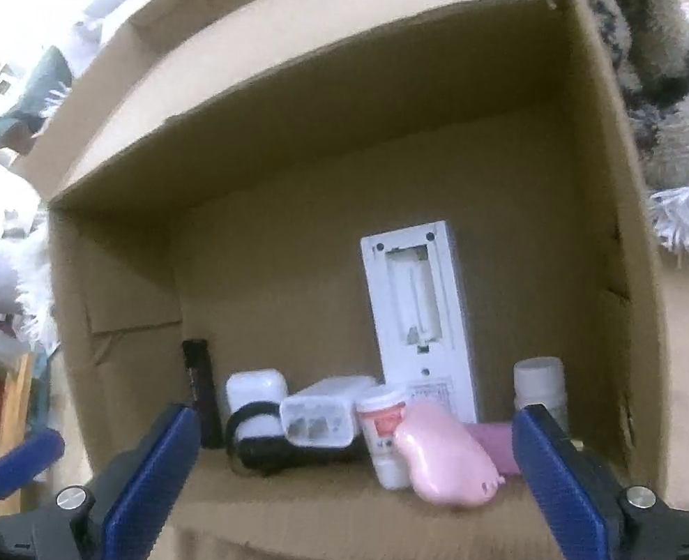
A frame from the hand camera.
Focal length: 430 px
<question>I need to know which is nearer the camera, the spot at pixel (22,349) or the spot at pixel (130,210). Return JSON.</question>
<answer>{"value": "spot at pixel (130,210)"}</answer>
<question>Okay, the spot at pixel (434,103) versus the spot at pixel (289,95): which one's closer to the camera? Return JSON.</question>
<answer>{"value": "spot at pixel (289,95)"}</answer>
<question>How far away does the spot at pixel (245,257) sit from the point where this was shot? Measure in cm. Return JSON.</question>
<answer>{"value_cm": 25.4}</answer>
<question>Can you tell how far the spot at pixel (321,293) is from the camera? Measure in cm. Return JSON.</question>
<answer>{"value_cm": 23.5}</answer>
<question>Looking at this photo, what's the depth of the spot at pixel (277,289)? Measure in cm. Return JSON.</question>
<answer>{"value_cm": 24.7}</answer>
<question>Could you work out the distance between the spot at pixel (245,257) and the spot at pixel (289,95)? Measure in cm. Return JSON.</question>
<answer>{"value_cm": 12.9}</answer>
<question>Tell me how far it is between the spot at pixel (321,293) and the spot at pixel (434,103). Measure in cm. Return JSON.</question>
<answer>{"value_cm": 11.7}</answer>
